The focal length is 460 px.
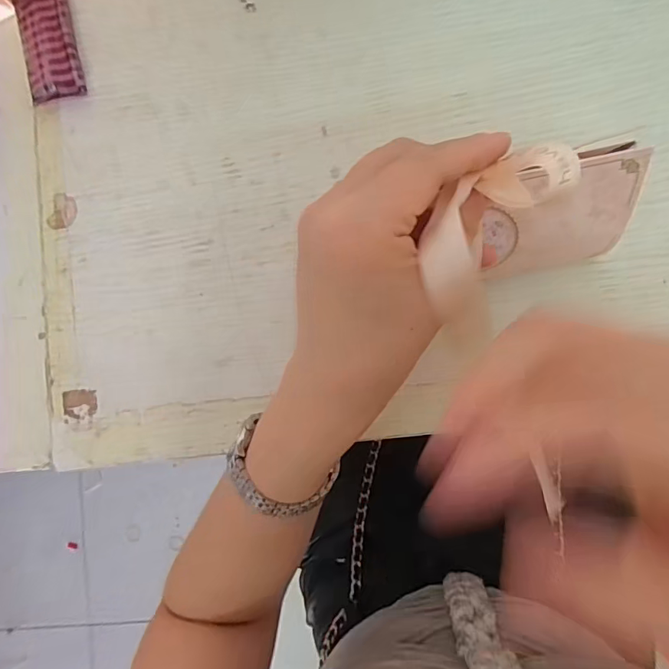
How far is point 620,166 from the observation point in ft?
0.666

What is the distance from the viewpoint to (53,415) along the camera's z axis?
342 mm

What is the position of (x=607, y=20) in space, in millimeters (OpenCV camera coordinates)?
(177, -204, 283)

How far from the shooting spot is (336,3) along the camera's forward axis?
0.313 meters

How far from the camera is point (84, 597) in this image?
45.07 inches

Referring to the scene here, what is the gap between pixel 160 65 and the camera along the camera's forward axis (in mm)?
336

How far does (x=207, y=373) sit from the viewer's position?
1.057 feet

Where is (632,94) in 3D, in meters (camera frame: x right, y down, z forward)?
(0.188, -0.152, 0.276)

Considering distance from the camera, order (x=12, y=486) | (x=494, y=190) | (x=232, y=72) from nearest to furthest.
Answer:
(x=494, y=190), (x=232, y=72), (x=12, y=486)

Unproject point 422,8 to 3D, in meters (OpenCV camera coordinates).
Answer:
(0.060, -0.221, 0.302)

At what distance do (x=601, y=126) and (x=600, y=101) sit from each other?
0.018m

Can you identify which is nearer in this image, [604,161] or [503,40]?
[604,161]

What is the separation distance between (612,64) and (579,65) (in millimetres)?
20

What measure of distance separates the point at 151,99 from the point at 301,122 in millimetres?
114

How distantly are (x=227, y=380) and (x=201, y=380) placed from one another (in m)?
0.018

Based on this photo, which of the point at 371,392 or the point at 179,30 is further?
the point at 179,30

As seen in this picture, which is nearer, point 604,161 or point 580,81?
point 604,161

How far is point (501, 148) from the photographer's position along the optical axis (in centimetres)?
18.0

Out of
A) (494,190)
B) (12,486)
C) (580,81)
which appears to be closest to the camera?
(494,190)

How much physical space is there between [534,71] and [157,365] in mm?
320

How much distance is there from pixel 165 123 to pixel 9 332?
191 mm

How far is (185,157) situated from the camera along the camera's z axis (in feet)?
1.087

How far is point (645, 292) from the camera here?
0.889 feet
